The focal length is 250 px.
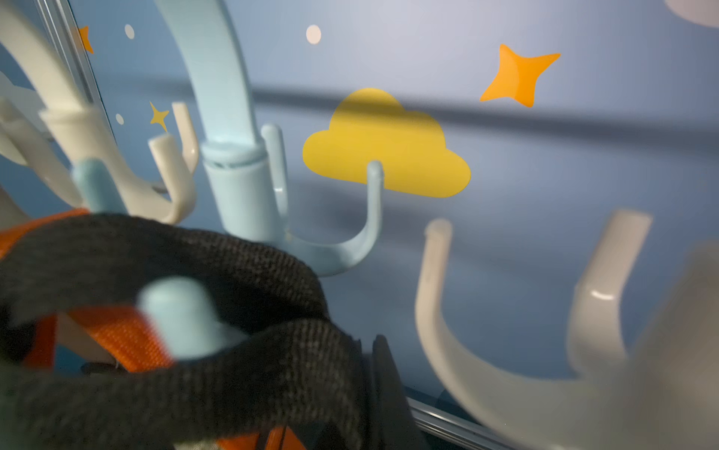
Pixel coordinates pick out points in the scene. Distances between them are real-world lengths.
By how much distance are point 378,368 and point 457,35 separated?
34.3cm

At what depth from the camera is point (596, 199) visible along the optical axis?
0.32m

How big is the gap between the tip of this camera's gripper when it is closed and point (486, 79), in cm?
32.9

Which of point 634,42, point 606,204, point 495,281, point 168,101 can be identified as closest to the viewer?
point 634,42

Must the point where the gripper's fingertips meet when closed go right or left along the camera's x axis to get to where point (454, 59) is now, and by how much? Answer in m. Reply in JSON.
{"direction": "right", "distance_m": 0.112}

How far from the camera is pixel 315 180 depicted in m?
0.43

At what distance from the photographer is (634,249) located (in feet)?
0.31

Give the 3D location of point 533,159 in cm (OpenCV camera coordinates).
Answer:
(22.3, -6.7, 32.0)

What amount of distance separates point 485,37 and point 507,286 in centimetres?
32.1

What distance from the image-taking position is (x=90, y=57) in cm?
48.0

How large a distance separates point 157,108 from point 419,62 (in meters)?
0.48

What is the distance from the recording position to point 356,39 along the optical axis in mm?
328

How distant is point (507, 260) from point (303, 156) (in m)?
0.35

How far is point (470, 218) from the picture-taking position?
14.65 inches

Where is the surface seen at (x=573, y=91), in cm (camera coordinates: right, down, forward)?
(24.4, -13.2, 28.5)

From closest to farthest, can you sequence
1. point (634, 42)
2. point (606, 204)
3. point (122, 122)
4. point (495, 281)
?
point (634, 42), point (606, 204), point (495, 281), point (122, 122)

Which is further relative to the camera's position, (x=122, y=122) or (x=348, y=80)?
(x=122, y=122)

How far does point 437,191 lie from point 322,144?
0.19 meters

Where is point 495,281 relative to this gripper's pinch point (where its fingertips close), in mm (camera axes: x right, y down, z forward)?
(210, 43, 300)

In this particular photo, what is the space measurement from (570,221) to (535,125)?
0.425ft

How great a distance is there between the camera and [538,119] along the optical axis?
0.30 meters

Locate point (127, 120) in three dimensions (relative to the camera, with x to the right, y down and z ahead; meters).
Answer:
(-0.471, -0.181, 0.511)

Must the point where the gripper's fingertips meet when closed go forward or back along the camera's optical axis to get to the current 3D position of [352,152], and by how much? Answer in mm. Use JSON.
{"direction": "forward", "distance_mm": 294}

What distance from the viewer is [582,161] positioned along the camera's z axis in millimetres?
305

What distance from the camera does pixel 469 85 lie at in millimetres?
310

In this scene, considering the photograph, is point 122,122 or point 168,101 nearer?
point 168,101

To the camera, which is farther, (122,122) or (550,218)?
(122,122)
